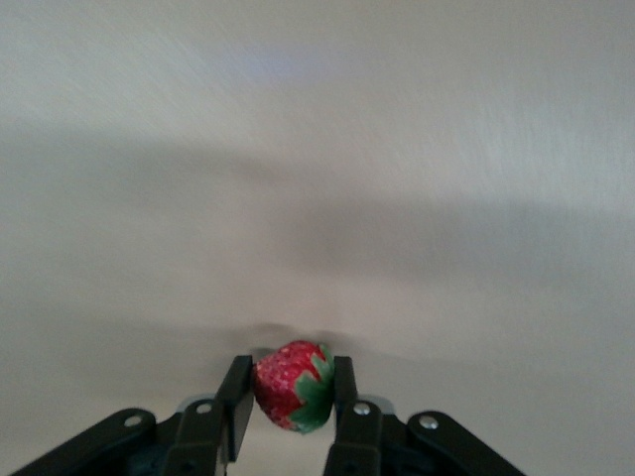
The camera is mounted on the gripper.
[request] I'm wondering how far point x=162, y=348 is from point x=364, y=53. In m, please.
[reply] 0.142m
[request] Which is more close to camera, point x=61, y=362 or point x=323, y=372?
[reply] point x=323, y=372
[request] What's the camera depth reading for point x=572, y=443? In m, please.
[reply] 0.178m
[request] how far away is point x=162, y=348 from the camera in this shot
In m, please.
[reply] 0.161m
